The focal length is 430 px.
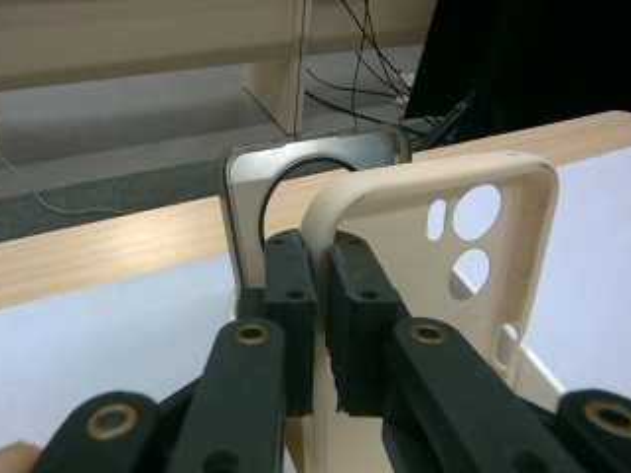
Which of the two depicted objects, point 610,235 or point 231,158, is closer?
point 231,158

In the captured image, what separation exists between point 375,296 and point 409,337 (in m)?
0.011

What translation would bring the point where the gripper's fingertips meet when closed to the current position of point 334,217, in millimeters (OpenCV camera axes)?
(5, -12, -7)

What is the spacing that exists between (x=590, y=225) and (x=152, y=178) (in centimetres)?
143.9

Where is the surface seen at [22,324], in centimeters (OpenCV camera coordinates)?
(-18.4, 5.5, 25.2)

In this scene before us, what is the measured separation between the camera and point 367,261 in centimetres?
9.3

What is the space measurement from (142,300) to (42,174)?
5.103ft

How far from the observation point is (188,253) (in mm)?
343

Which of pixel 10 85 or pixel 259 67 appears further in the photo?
pixel 259 67

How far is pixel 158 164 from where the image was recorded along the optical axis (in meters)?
1.606

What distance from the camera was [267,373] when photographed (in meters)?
0.061

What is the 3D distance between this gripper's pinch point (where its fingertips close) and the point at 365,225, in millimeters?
28

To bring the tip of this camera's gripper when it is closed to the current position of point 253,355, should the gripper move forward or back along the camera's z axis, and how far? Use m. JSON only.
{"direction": "back", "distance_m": 0.049}

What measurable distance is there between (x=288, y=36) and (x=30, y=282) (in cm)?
147.7

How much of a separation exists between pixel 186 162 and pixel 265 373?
5.483 feet

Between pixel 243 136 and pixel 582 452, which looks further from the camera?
pixel 243 136

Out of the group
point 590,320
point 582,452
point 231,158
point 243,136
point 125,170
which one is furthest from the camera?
point 243,136

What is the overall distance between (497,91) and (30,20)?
1453 mm

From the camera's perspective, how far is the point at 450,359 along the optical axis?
66mm

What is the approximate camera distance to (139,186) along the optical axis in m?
1.497

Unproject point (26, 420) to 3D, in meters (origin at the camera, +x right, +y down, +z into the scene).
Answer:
(-0.150, 0.096, 0.209)

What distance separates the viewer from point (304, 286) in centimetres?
8.3

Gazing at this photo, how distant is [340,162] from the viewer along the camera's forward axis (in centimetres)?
17.0

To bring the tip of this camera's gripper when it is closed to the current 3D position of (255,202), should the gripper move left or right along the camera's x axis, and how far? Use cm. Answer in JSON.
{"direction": "left", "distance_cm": 2.1}

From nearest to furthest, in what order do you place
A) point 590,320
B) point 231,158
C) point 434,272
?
1. point 231,158
2. point 434,272
3. point 590,320

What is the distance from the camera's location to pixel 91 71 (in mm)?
1357

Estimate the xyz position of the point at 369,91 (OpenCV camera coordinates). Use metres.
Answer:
(0.267, -0.726, 2.177)
